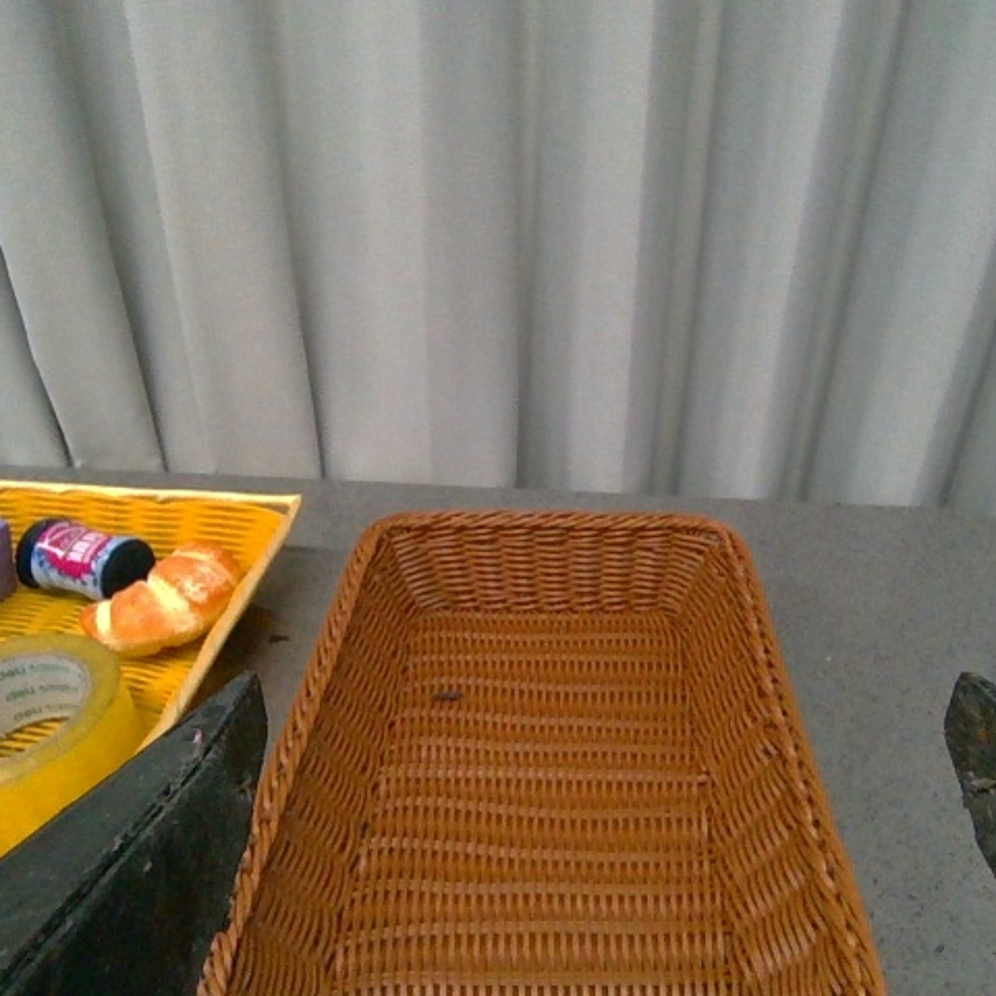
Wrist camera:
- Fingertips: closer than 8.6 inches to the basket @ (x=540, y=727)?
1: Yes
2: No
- 2
